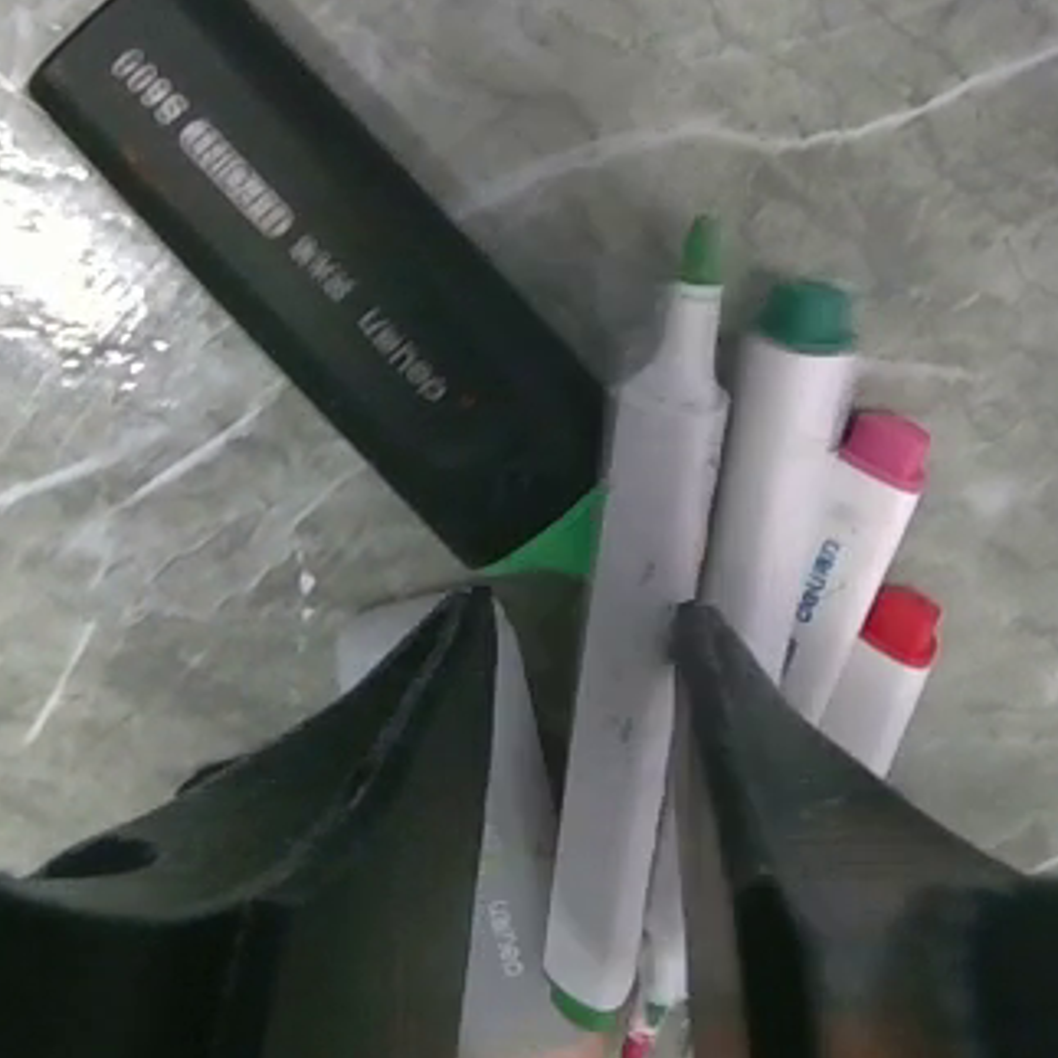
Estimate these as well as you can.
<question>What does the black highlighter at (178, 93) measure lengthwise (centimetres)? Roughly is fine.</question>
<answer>Around 7 cm, longest side.</answer>
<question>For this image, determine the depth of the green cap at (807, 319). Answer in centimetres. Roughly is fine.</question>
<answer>Close to 15 cm.</answer>
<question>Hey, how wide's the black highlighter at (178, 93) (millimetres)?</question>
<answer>25 mm wide.</answer>
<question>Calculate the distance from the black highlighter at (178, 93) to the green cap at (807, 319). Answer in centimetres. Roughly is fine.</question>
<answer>Approximately 7 cm.</answer>
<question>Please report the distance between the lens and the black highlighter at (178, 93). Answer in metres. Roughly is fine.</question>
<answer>I'd say 0.13 m.</answer>
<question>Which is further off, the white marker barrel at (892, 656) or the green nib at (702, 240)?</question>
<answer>The white marker barrel.</answer>
